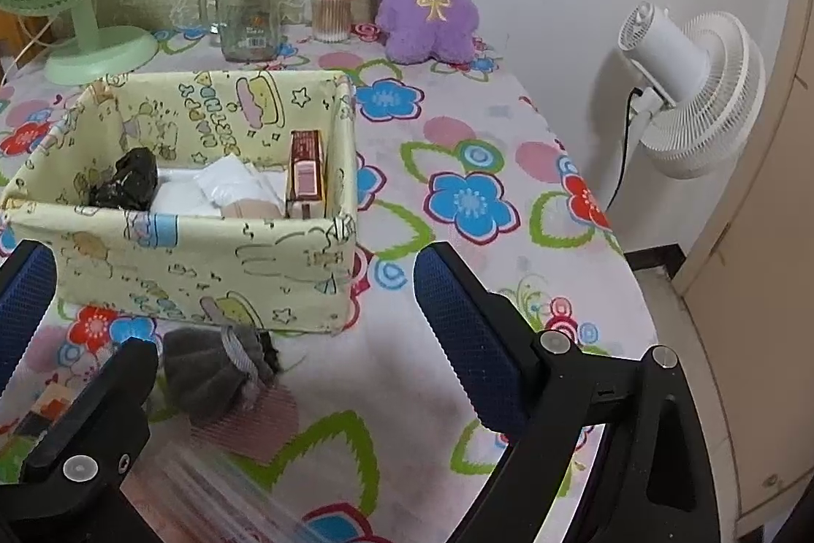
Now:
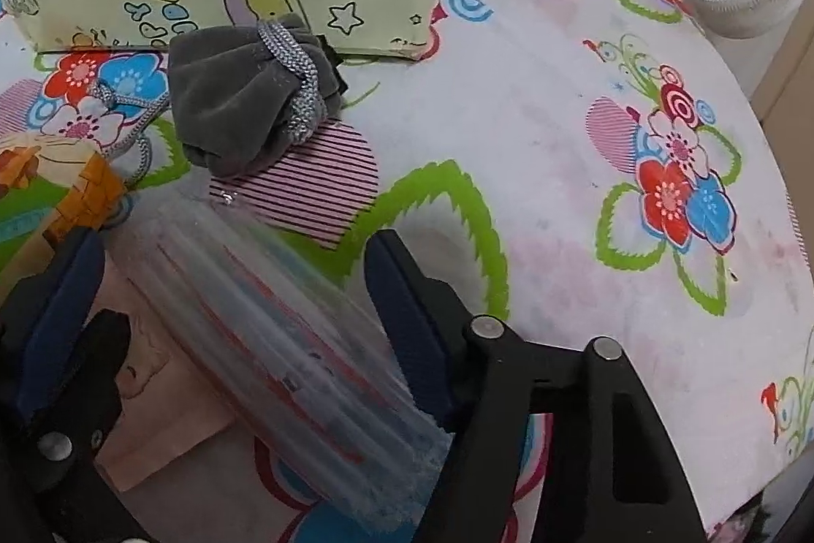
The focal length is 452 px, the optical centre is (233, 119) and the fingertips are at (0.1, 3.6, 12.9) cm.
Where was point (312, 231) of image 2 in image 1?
[254, 456]
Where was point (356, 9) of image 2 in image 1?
[291, 312]
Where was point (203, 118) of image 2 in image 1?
[186, 396]
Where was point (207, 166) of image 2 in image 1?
[188, 416]
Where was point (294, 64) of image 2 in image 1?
[243, 367]
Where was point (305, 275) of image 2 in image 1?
[246, 486]
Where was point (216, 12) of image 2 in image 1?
[195, 307]
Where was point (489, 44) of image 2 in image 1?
[398, 312]
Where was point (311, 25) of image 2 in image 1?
[261, 320]
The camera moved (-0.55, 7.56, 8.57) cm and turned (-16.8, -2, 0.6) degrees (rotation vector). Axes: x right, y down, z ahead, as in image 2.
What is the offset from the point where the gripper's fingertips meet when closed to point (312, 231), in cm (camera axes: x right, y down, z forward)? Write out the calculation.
In image 1: (254, 456)
Lens distortion: too large to triangulate
Depth: about 13.7 cm
Right of the camera = (x - centre x) * depth / focal length = (312 - 233) * 13.7 / 452 = 2.4 cm
Down from the camera = (y - centre y) * depth / focal length = (231 - 119) * 13.7 / 452 = 3.4 cm
From the fingertips = (right, down, depth) - fingertips = (2.4, 3.4, 13.7) - (0.1, 3.6, 12.9) = (2.3, -0.2, 0.8) cm
If I closed now, would that point be between the fingertips? maybe
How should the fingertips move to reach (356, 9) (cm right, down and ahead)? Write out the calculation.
In image 1: (291, 312)
Lens distortion: too large to triangulate
Depth: about 16.3 cm
Right of the camera: about 4.6 cm
Down from the camera: about -4.2 cm
From the fingertips = (right, down, depth) - fingertips = (4.6, -4.2, 16.3) - (0.1, 3.6, 12.9) = (4.5, -7.8, 3.4) cm
If I closed now, would that point be between the fingertips? no
